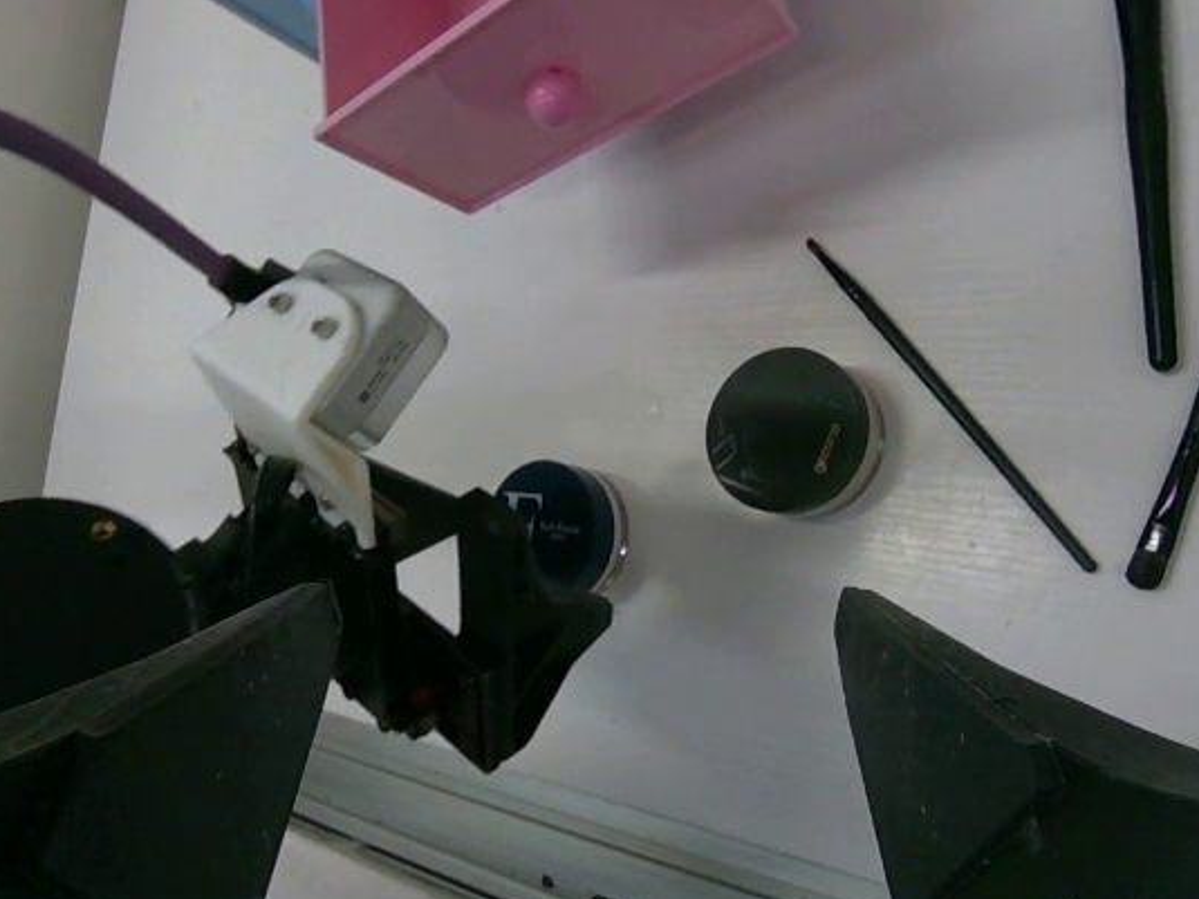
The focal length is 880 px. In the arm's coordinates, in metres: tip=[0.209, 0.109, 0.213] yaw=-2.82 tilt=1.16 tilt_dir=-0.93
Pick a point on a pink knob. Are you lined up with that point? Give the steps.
Pink knob: pixel (554, 95)
Where the gripper would land, going straight down: (940, 632)
Gap right in the picture ≈ -0.073 m
Gap up in the picture ≈ 0.168 m
Picture right, in the arm's axes = (cos(yaw), sin(yaw)) = (cos(-2.82), sin(-2.82)) = (-0.949, -0.316)
Picture up, in the arm's axes = (-sin(yaw), cos(yaw)) = (0.316, -0.949)
Move = gap right × picture right + gap up × picture up = -0.073 × (-0.949, -0.316) + 0.168 × (0.316, -0.949) = (0.122, -0.136) m
New position = tip + move = (0.209, 0.109) + (0.122, -0.136) = (0.331, -0.027) m
Length of the move = √(0.122² + (-0.136)²) = 0.183 m
Lined up (within 0.02 m)? 0.183 ≥ 0.02, so no
